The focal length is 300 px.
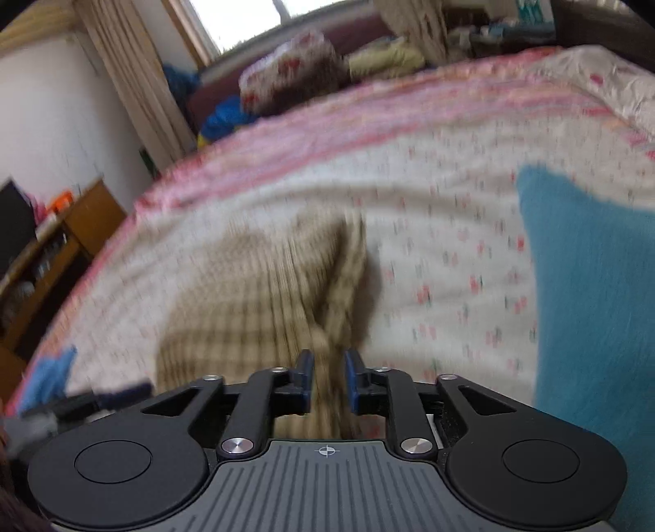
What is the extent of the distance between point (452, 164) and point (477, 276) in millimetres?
223

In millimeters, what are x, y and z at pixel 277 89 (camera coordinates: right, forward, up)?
(-268, 1390, 1031)

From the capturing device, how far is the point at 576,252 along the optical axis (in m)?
0.137

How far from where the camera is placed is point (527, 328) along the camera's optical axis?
193mm

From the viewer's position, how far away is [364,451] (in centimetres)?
5.6

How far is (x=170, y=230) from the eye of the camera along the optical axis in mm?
614

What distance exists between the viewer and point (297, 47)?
1.284 metres

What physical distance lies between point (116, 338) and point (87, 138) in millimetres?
2224

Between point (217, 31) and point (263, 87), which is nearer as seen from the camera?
point (263, 87)

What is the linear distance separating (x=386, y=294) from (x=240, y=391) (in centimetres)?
21.1

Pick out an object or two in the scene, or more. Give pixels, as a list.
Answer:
- teal garment (594,307)
- blurred sweater (262,295)
- blue cloth (49,377)
- wooden cabinet (62,246)

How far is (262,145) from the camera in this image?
2.707ft

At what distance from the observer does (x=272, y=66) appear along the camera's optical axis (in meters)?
1.348

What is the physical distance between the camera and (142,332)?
1.274 ft

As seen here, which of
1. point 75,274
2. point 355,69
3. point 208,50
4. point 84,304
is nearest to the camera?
point 84,304

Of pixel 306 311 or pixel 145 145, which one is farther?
pixel 145 145

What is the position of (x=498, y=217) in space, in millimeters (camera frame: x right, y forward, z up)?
(181, 283, 68)

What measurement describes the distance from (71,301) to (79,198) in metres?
0.854
